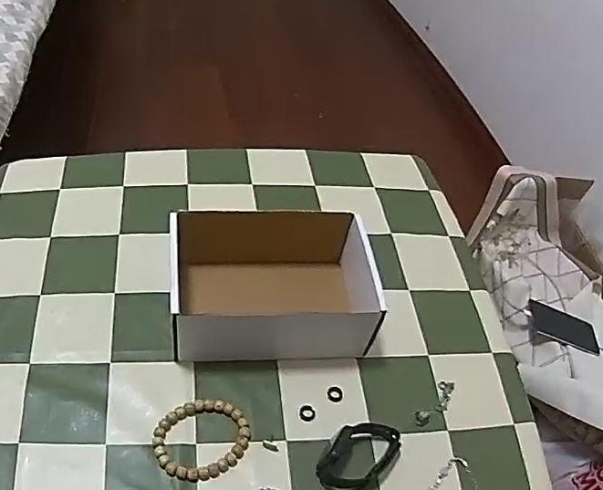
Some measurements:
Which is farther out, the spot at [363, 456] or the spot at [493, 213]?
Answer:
The spot at [493, 213]
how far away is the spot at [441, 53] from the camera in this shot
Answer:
Approximately 69.7 inches
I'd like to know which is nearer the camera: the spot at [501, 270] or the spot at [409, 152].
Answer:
The spot at [501, 270]
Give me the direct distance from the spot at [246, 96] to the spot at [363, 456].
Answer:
Approximately 51.4 inches
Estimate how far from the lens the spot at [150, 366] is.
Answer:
Approximately 18.2 inches
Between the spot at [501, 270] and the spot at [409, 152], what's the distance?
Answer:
Approximately 24.9 inches
